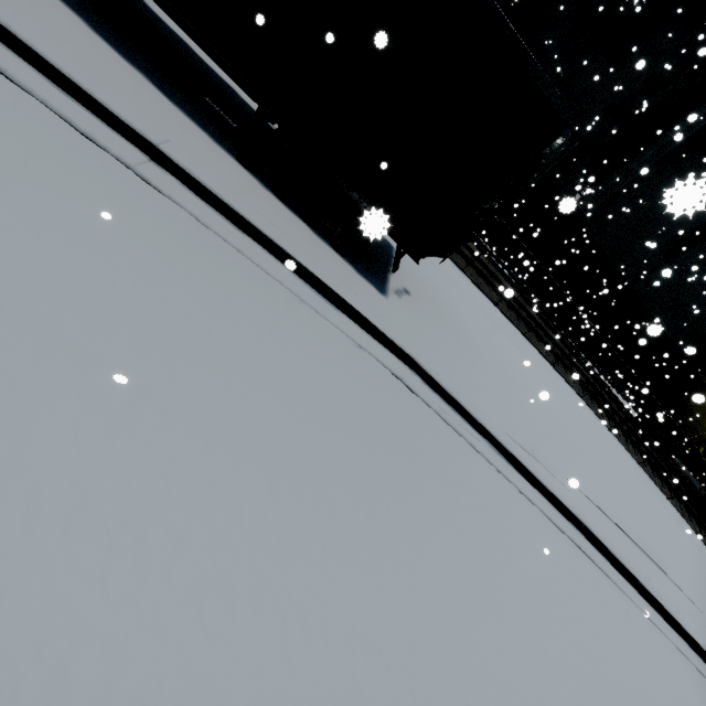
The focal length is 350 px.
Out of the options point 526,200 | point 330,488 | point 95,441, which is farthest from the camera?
point 526,200

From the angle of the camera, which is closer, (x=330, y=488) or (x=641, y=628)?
(x=330, y=488)

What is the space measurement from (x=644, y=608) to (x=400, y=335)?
7.20 meters

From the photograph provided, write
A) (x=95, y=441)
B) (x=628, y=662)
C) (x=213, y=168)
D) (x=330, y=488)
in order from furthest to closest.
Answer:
(x=628, y=662) > (x=213, y=168) > (x=330, y=488) > (x=95, y=441)

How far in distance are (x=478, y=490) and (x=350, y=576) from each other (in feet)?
9.68

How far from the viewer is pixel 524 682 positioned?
12.1 feet

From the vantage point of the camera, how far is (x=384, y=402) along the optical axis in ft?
16.3

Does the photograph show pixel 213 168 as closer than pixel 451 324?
Yes

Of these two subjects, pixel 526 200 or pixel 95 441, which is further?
pixel 526 200

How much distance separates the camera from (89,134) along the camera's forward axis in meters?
3.91

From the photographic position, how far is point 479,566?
4.28m

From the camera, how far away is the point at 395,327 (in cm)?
598

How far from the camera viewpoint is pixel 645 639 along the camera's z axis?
626 cm

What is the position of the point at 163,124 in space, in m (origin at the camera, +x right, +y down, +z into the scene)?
(-2.51, -3.04, 4.69)

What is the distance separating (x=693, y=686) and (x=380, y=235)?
10.1m

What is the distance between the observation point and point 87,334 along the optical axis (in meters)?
2.71

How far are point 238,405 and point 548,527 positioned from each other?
5920 millimetres

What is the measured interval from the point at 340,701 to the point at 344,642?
32cm

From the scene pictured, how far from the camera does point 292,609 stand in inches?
102

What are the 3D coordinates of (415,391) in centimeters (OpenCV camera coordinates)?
(100, 61, 564)

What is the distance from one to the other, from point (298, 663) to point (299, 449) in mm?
1577

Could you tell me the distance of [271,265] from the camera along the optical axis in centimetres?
484

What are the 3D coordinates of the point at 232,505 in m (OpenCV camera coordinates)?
(-0.92, 1.17, 2.70)
